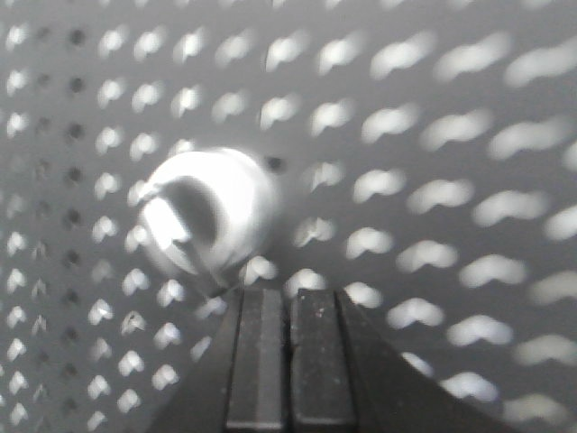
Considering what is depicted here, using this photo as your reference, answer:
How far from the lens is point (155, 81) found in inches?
6.30

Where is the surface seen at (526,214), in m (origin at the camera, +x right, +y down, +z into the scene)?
(0.065, 0.003, 0.124)

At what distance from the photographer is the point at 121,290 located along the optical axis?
17.6cm

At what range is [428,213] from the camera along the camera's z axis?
13.3 cm

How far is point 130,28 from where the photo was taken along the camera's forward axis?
161 mm

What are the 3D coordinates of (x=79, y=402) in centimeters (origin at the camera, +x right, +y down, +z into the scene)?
(-8.8, 8.5, 19.3)

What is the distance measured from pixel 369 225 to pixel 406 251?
1.3 centimetres

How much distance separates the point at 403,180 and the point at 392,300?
0.04m

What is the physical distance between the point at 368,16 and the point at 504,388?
116mm

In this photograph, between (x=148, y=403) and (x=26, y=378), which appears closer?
(x=148, y=403)

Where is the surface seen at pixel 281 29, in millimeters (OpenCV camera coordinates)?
(-2, -54, 141)

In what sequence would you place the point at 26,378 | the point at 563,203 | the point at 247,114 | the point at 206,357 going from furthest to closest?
1. the point at 26,378
2. the point at 247,114
3. the point at 563,203
4. the point at 206,357

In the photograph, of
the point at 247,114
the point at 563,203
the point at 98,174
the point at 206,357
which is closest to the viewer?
the point at 206,357

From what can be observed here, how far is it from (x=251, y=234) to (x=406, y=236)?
4.8 cm

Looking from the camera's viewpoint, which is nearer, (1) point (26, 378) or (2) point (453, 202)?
(2) point (453, 202)

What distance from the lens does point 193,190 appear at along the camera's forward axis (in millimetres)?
133

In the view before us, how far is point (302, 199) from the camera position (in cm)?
14.6

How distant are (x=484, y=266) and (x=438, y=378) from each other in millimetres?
38

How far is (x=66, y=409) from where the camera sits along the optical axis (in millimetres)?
196

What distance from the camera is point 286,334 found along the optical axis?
0.09 meters

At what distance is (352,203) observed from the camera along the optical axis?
0.457 ft

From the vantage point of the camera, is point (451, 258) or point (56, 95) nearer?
point (451, 258)

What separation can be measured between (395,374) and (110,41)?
150 millimetres
